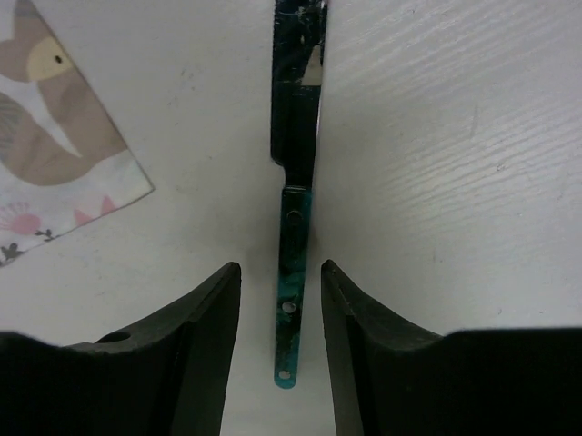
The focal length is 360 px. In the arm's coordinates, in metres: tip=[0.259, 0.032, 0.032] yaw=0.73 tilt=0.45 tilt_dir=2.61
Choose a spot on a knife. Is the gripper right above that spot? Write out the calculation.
Knife: pixel (293, 300)
Where the gripper would land: (283, 258)
Offset right in the image ≈ 0.004 m
Offset up in the image ≈ -0.022 m
Image right, in the arm's axes = (cos(yaw), sin(yaw)) = (cos(0.73), sin(0.73)) = (0.745, 0.667)
Image up, in the arm's axes = (-sin(yaw), cos(yaw)) = (-0.667, 0.745)
Move = offset right × image right + offset up × image up = 0.004 × (0.745, 0.667) + (-0.022) × (-0.667, 0.745) = (0.018, -0.014) m
Target = tip + move = (0.259, 0.032) + (0.018, -0.014) = (0.277, 0.018) m
Length of the move = √(0.018² + (-0.014)²) = 0.023 m
Lined up (within 0.02 m)? 0.023 ≥ 0.02, so no
